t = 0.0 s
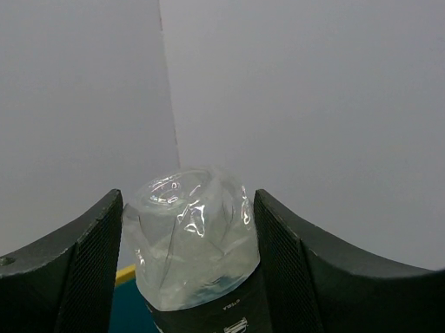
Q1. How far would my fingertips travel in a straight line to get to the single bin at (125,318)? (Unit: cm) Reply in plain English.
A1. 29.4 cm from the fingertips.

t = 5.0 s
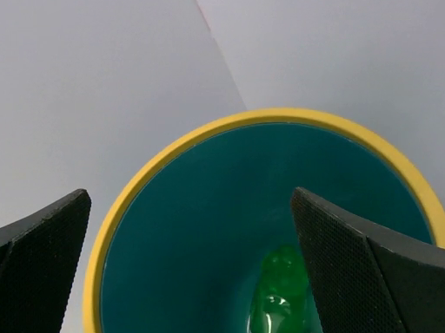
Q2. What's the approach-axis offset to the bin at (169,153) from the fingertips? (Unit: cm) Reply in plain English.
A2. Roughly 12.4 cm ahead of the tips.

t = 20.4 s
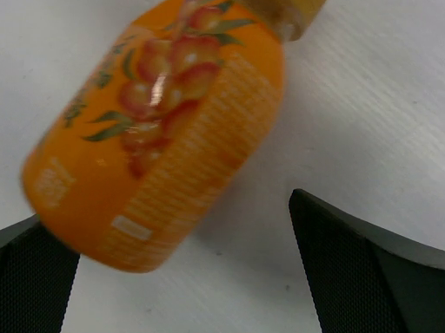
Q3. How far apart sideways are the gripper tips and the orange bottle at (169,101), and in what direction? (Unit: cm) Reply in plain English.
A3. My estimate is 0.5 cm left.

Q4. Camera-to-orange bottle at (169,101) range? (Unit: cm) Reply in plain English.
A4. 9.1 cm, roughly.

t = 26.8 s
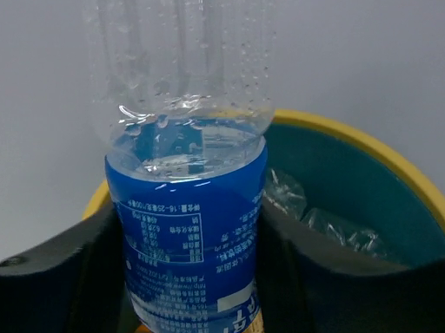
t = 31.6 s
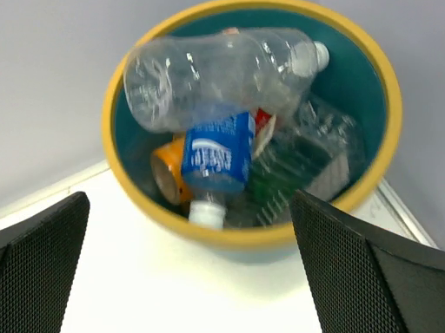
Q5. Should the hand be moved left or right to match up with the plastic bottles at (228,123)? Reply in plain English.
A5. Right, I think.

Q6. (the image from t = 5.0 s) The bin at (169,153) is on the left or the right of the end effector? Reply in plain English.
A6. Going by the photo, left.

